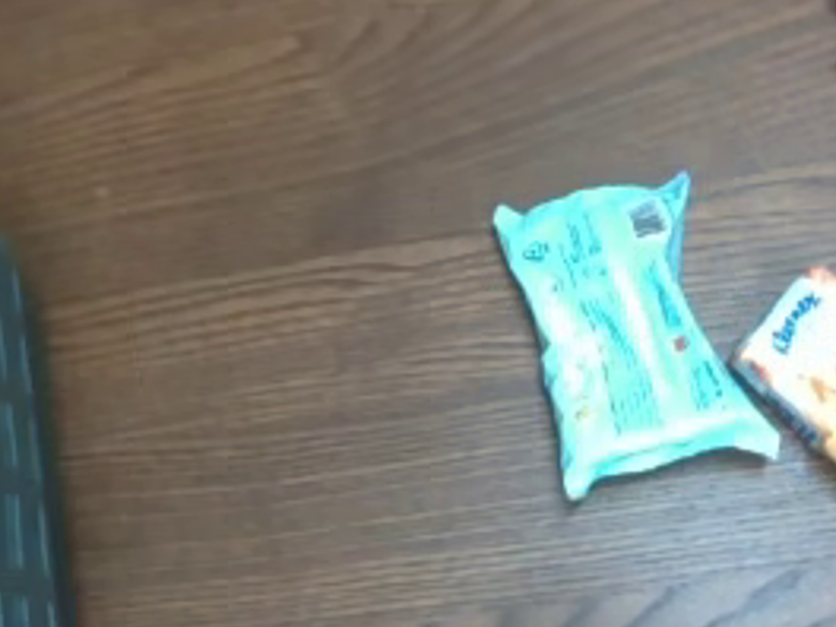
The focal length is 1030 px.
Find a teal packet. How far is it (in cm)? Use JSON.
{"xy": [653, 406], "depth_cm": 39.1}
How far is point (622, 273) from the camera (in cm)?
41.2
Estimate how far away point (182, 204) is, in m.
0.489
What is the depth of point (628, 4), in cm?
49.2
